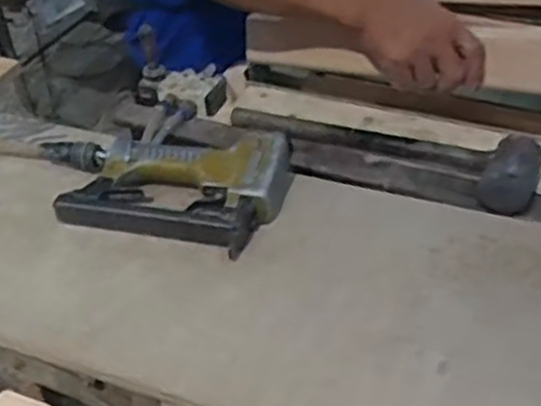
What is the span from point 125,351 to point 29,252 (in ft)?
0.510

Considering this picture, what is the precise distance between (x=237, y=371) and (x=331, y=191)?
9.27 inches

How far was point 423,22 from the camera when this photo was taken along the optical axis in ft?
2.828

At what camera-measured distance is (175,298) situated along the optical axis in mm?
624

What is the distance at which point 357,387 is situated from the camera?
561 mm

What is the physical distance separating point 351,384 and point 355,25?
0.460 metres

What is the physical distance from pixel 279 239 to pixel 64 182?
22.0 cm

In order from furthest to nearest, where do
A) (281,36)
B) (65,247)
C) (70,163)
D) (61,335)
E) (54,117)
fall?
(54,117) → (281,36) → (70,163) → (65,247) → (61,335)

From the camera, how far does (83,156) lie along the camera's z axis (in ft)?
2.484

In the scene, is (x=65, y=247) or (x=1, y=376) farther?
(x=1, y=376)

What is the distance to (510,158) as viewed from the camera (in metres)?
0.742

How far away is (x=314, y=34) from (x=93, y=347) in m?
0.499

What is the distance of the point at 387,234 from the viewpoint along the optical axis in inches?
27.16

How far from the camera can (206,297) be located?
0.625 m

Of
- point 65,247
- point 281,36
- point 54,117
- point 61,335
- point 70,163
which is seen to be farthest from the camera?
point 54,117

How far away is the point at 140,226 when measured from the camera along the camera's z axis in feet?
2.258

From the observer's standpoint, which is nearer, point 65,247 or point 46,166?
point 65,247

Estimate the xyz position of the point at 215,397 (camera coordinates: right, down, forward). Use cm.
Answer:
(-3.9, 13.8, 54.4)

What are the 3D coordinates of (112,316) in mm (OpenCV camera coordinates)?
(-127, 91, 610)

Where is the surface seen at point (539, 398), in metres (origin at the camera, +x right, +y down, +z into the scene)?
(0.190, 0.139, 0.557)

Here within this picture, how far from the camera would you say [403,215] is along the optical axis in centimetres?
71.1

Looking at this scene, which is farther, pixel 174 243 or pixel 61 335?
pixel 174 243

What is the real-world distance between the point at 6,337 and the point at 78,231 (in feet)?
0.430
